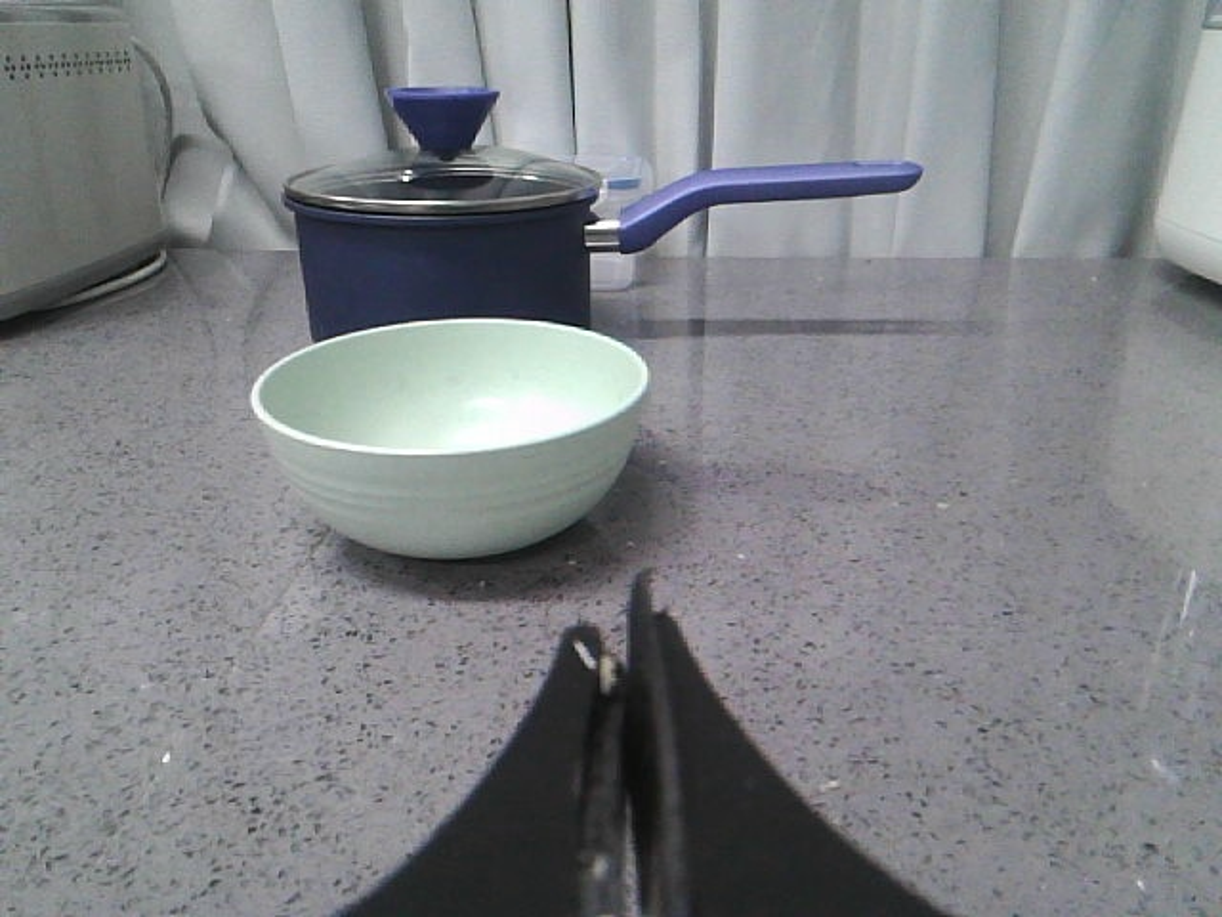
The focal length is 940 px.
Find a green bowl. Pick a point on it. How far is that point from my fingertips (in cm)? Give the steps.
Where the fingertips would meet: at (629, 694), depth ~ 11.7 cm
Green bowl: at (453, 432), depth ~ 38.8 cm
Ahead = object depth - fingertip depth = 38.8 - 11.7 = 27.1 cm
Right of the fingertips ~ -6.6 cm
Down from the fingertips ~ -3.3 cm
Straight-line distance = sqrt(ahead**2 + right**2 + down**2) = sqrt(27.1**2 + (-6.6)**2 + (-3.3)**2) = 28.1 cm
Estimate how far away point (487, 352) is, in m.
0.390
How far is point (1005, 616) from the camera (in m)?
0.290
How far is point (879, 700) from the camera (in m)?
0.253
